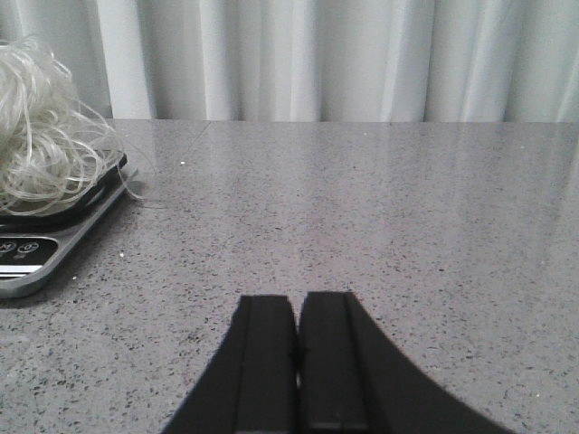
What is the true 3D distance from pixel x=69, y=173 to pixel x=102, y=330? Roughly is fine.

approximately 14cm

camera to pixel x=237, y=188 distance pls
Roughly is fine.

approximately 44cm

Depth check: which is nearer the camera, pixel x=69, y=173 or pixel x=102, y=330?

pixel x=102, y=330

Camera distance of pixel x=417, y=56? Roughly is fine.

approximately 66cm

